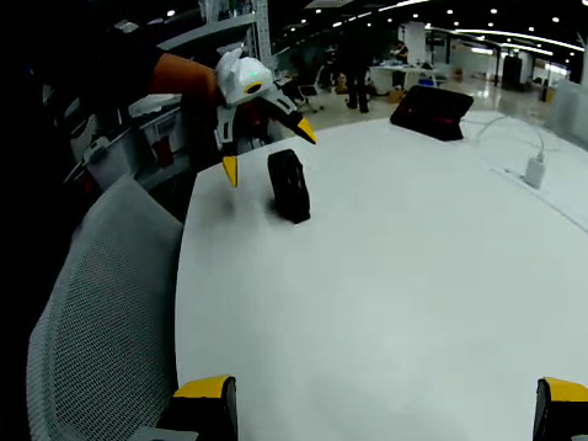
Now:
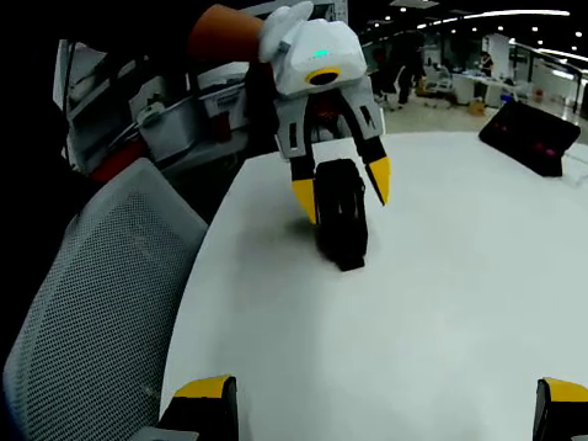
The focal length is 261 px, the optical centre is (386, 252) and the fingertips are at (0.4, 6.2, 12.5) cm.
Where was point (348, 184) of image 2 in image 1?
[292, 163]
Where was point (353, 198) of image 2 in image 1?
[296, 172]
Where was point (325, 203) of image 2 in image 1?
[278, 179]
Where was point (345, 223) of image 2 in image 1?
[293, 193]
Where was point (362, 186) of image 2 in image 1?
[302, 164]
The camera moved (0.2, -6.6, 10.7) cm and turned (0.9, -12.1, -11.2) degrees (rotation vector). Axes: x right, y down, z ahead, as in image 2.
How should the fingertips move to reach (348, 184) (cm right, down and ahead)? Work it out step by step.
Match in image 1: (292, 163)
Lens distortion: too large to triangulate
Estimated depth ≈ 24.0 cm
Right of the camera ≈ -3.6 cm
Down from the camera ≈ -6.5 cm
Offset = (right, down, depth) - fingertips = (-3.6, -6.5, 24.0) - (0.4, 6.2, 12.5) = (-4.0, -12.7, 11.5) cm
Is that point where the fingertips would close? no
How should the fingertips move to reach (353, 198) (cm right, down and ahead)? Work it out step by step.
Match in image 1: (296, 172)
Lens distortion: too large to triangulate
Estimated depth ≈ 23.6 cm
Right of the camera = (x - centre x) × depth / focal length = (353 - 386) × 23.6 / 261 = -3.0 cm
Down from the camera = (y - centre y) × depth / focal length = (198 - 252) × 23.6 / 261 = -4.9 cm
Offset = (right, down, depth) - fingertips = (-3.0, -4.9, 23.6) - (0.4, 6.2, 12.5) = (-3.4, -11.1, 11.1) cm
Is that point where the fingertips would close? no
